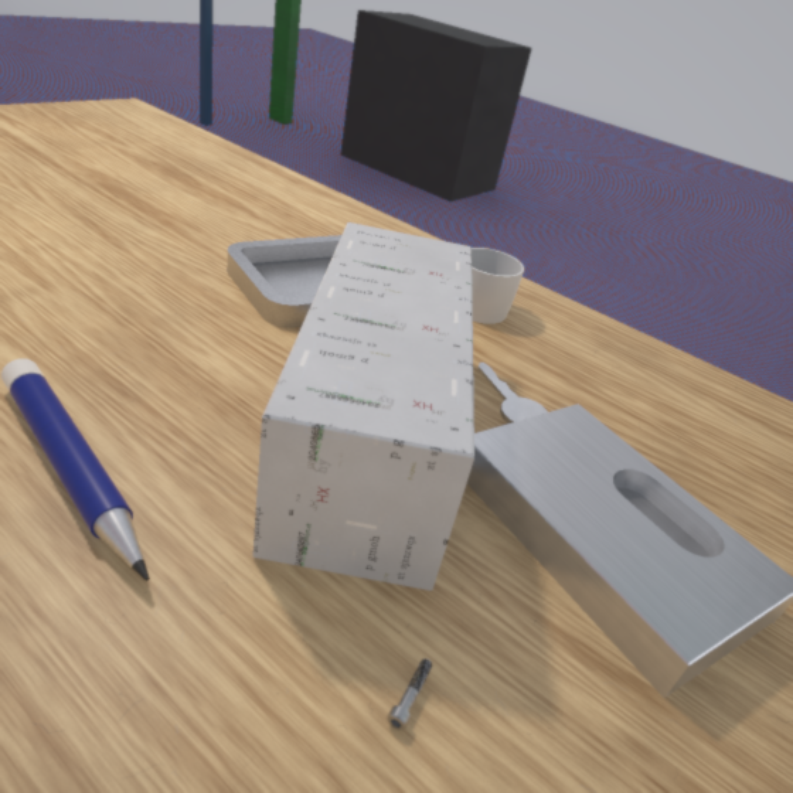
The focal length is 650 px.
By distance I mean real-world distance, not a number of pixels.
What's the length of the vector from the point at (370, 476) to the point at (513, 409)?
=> 5.5 in
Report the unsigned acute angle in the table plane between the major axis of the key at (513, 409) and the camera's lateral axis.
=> 76 degrees
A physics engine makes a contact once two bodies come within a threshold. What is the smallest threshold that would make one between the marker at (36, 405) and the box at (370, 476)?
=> 1.3 in
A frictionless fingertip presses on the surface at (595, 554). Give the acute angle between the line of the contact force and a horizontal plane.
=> 90 degrees
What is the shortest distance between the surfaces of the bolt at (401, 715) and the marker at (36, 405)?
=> 3.3 in
